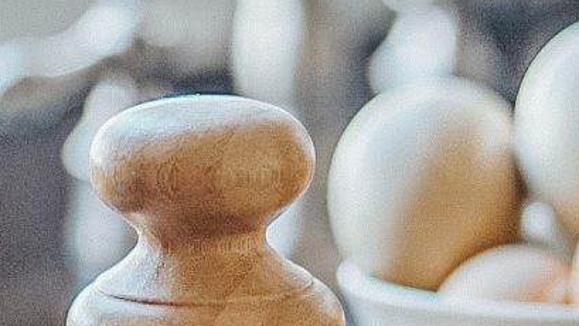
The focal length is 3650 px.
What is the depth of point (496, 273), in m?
0.753
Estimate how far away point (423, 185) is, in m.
0.771
